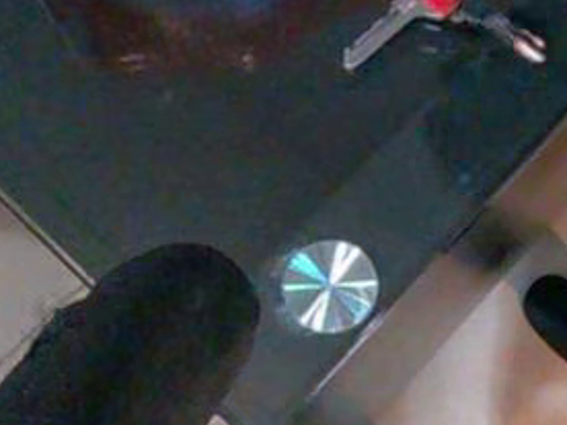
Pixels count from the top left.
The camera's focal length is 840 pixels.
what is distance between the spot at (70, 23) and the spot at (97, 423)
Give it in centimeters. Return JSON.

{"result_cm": 23.7}

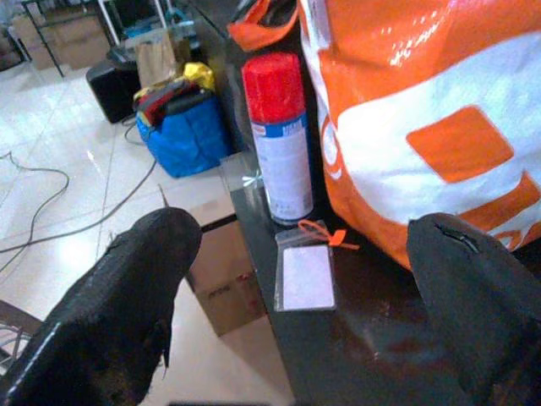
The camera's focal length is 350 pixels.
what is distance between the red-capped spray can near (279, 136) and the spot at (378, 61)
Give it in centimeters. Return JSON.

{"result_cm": 14.1}

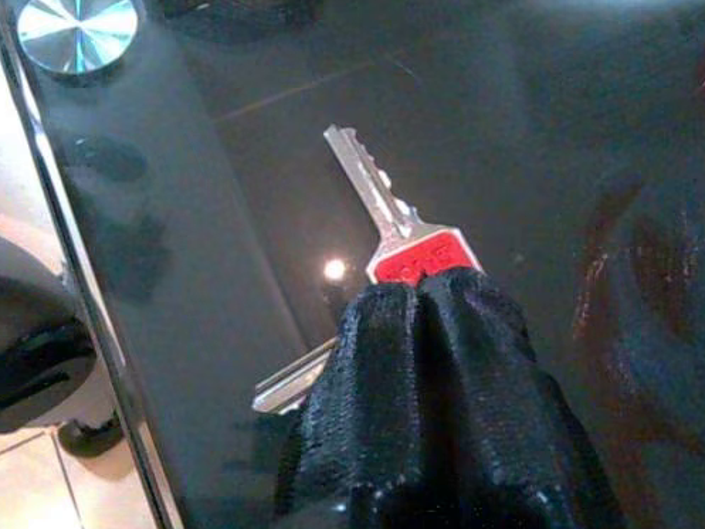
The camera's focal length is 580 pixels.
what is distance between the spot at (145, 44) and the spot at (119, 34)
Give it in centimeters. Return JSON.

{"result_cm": 0.7}

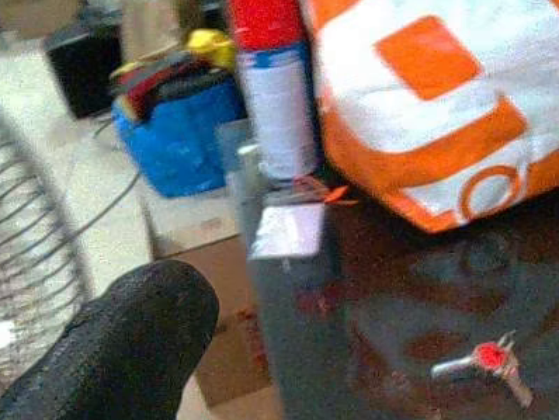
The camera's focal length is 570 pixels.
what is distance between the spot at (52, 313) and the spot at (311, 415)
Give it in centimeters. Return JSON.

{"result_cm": 17.6}

